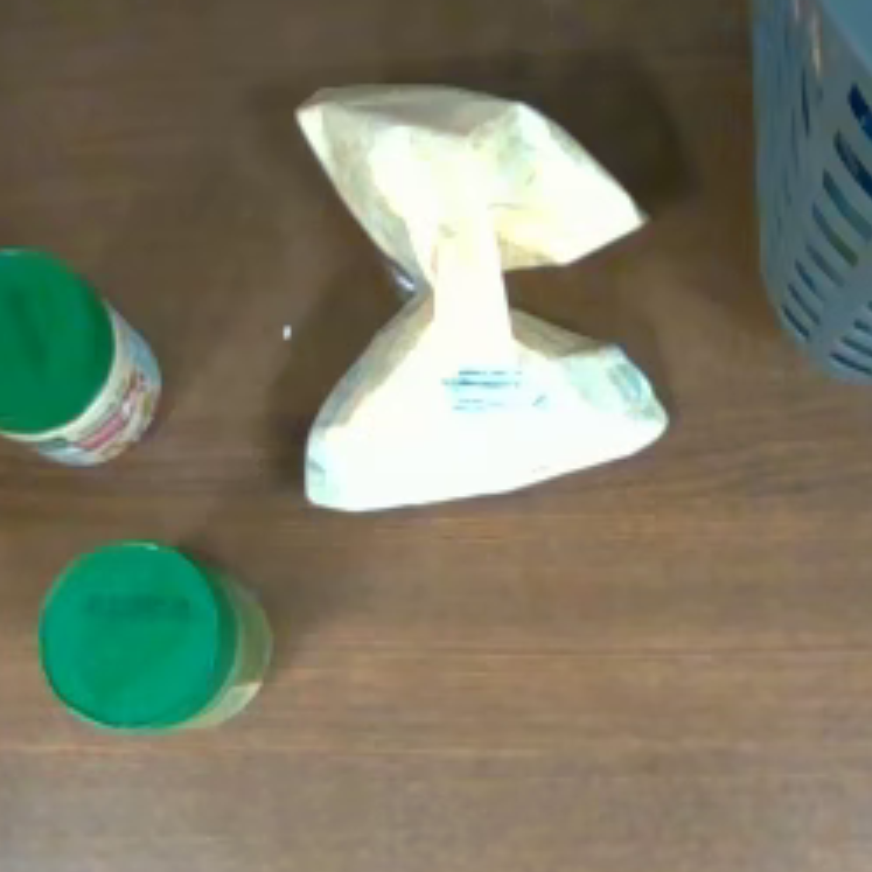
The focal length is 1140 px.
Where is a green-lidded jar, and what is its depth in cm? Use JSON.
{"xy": [152, 621], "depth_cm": 39.0}
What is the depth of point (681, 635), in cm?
44.6
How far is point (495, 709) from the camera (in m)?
0.45
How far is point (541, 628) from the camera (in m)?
0.45
